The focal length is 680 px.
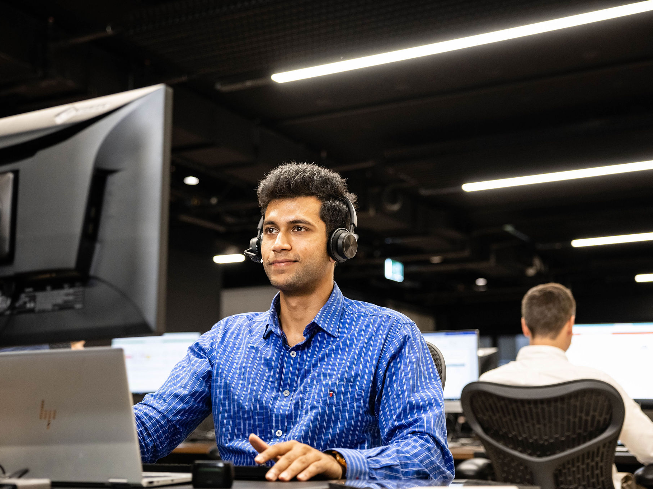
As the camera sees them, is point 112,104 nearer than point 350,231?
Yes

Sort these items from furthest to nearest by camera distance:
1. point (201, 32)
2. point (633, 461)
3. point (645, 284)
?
point (645, 284) > point (201, 32) > point (633, 461)

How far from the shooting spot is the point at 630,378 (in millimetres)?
3229

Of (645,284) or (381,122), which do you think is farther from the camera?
(645,284)

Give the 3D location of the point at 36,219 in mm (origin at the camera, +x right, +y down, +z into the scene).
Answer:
(-401, -35, 926)

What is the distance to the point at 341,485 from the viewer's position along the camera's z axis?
924 mm

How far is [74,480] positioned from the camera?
93 centimetres

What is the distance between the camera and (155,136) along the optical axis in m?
0.92

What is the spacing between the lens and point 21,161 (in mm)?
961

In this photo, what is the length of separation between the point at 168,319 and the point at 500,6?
5162 mm

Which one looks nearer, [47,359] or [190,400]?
[47,359]

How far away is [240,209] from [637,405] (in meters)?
5.36

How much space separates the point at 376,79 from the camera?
15.1 ft

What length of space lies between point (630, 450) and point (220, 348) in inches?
66.5

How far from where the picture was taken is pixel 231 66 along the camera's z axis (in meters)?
3.89

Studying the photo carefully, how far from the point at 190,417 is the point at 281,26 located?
94.9 inches

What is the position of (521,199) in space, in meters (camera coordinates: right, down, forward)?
(1.96, -0.46, 6.82)

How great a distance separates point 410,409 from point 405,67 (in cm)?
353

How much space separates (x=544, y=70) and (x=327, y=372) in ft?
12.3

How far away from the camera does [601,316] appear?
529 inches

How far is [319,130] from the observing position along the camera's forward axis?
5785 mm

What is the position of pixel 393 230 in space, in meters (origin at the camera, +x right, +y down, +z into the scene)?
(0.77, -0.16, 7.79)

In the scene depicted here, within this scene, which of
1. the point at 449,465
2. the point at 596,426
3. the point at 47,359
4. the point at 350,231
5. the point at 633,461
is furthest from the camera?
the point at 633,461
